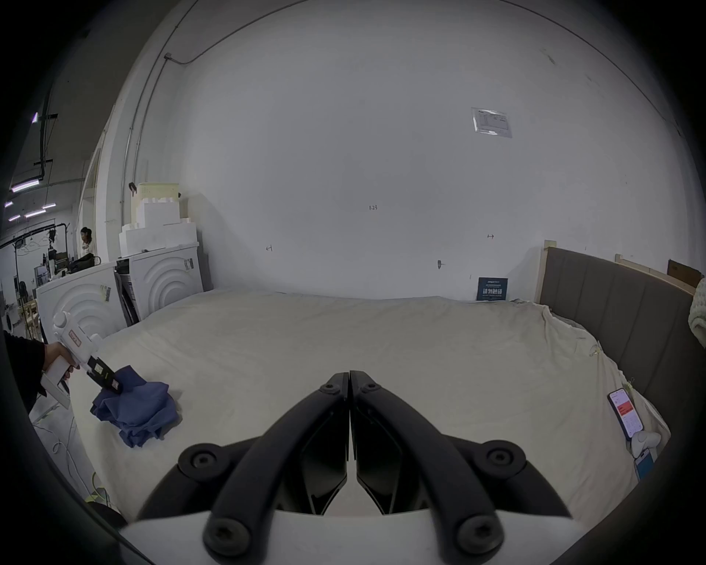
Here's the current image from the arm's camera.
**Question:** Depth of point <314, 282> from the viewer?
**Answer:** about 1.183 metres

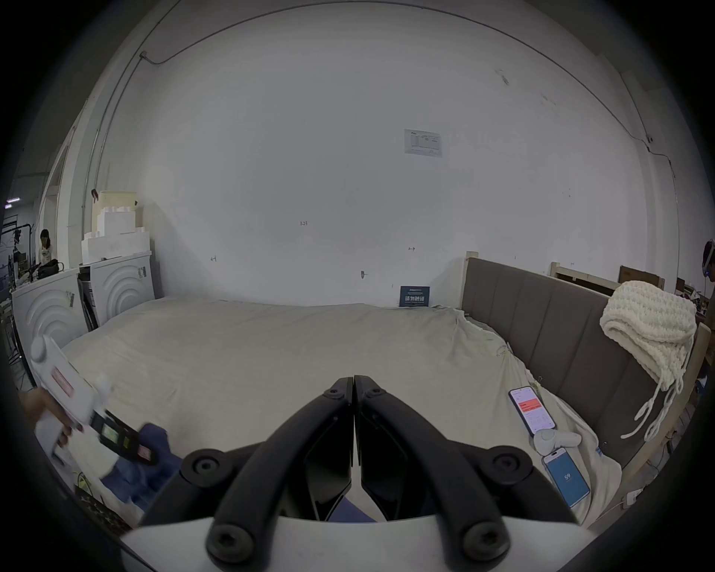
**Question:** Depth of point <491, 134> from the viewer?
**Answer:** about 0.954 metres

